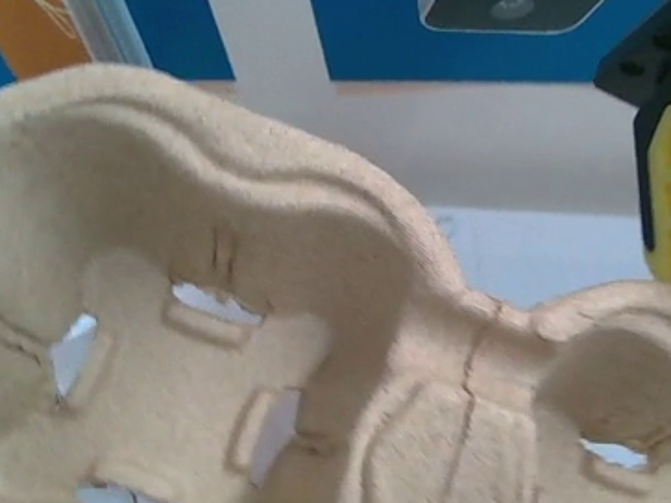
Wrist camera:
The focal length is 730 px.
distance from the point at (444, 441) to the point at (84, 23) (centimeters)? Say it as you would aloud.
seventy-eight centimetres

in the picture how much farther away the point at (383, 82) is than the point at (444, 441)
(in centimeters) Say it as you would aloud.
sixty-four centimetres

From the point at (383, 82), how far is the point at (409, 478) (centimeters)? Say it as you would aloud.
sixty-eight centimetres

